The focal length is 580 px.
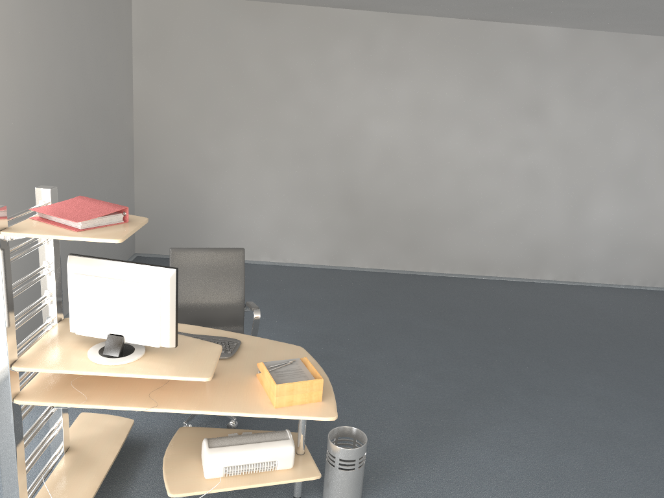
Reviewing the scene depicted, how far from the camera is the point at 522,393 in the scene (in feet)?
14.4

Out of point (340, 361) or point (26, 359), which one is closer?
point (26, 359)

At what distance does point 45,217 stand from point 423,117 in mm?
4973

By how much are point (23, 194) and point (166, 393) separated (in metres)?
2.40

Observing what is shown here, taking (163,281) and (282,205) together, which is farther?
(282,205)

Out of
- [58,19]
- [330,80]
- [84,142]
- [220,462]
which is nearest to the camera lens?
[220,462]

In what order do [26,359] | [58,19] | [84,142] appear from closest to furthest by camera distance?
1. [26,359]
2. [58,19]
3. [84,142]

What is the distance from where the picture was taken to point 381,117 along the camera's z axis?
21.8 ft

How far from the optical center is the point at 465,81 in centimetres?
657

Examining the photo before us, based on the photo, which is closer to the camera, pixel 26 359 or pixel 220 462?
pixel 26 359

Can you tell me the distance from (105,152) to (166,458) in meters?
3.81

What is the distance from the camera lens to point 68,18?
186 inches

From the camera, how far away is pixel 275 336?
5.05 meters

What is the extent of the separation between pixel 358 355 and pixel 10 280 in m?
2.98

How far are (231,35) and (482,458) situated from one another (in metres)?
5.05

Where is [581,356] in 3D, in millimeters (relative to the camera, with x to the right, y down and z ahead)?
(2227, 959, 5137)

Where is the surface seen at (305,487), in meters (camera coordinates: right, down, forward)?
(-0.14, 1.31, 3.16)

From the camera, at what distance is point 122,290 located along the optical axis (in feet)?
8.27

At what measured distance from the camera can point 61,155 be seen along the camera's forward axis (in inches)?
188

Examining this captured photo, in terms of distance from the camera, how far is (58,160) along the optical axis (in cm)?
471

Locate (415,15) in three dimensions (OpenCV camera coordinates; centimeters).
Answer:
(92, -258, 637)

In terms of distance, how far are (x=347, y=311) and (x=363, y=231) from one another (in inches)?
60.2

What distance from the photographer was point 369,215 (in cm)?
696
